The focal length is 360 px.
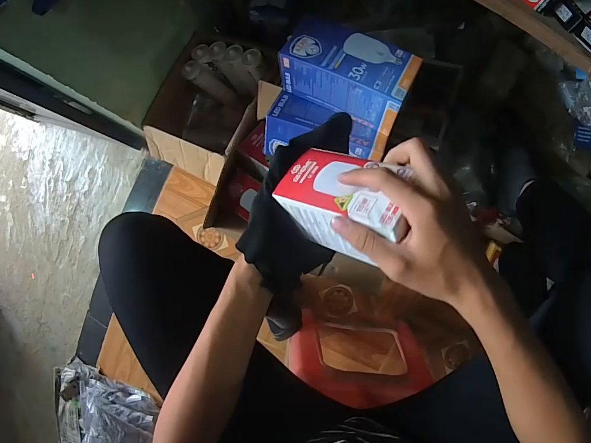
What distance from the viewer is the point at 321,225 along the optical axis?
32.7cm

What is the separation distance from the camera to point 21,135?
1.106 meters

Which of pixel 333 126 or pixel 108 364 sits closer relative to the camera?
pixel 333 126

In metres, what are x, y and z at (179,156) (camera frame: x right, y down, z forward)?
(-0.276, -0.157, 0.820)

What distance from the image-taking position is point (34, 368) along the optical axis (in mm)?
1072

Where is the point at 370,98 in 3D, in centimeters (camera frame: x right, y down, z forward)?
(10.7, -18.0, 49.7)

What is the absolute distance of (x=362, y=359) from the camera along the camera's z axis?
3.068 ft

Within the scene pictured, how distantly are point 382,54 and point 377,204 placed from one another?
31.8 cm

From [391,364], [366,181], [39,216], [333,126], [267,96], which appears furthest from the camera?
[39,216]

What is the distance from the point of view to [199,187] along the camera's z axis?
993 millimetres

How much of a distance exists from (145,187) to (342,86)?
2.388 ft

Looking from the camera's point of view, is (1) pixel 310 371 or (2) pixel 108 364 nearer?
(1) pixel 310 371

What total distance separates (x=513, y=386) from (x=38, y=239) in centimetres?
138.4

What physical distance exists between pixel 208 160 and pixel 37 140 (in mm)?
887

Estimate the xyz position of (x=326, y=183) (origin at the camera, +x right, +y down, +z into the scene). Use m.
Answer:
(0.027, -0.034, 0.320)

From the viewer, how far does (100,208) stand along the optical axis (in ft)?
3.462

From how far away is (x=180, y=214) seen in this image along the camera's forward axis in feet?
3.334

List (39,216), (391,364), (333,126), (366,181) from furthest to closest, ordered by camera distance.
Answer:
1. (39,216)
2. (391,364)
3. (333,126)
4. (366,181)

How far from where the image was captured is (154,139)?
799 millimetres

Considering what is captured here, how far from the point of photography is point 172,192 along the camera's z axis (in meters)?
1.000

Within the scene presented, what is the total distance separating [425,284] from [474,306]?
0.048 metres

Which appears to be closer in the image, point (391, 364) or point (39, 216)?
point (391, 364)

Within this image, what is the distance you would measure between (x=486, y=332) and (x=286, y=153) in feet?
0.837
